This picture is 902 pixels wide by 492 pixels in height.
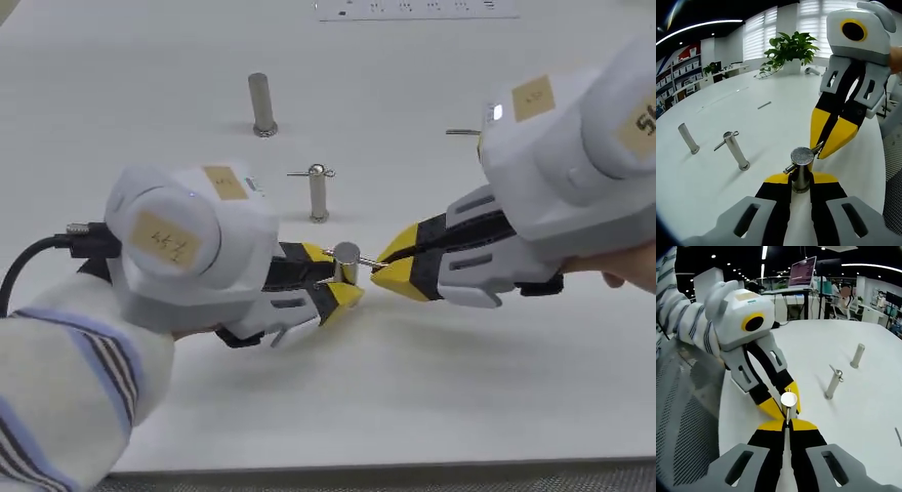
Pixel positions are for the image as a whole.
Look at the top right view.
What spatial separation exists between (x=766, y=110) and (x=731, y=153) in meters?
0.154

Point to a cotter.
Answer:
(817, 149)

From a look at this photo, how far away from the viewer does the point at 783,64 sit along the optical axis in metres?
0.709

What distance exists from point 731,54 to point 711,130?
5.094 m

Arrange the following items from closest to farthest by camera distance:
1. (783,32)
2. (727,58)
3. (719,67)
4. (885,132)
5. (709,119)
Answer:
(885,132) < (709,119) < (783,32) < (719,67) < (727,58)

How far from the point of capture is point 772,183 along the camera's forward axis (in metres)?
0.082

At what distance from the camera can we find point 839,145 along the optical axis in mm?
86

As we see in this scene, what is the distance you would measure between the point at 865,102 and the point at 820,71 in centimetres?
108.4

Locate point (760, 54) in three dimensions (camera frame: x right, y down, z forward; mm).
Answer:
(-703, -2203, 2978)

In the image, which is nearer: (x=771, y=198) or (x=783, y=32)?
(x=771, y=198)

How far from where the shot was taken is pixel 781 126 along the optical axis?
22.9cm

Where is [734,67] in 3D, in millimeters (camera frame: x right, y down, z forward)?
(-1442, -1671, 2861)

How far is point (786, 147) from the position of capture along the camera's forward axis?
0.590ft

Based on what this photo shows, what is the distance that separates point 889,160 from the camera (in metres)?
0.117

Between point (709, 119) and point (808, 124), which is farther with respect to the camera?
point (709, 119)

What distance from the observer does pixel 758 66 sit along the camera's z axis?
3200 millimetres

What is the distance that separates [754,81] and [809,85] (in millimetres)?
354

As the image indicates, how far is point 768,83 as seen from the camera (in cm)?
54.9
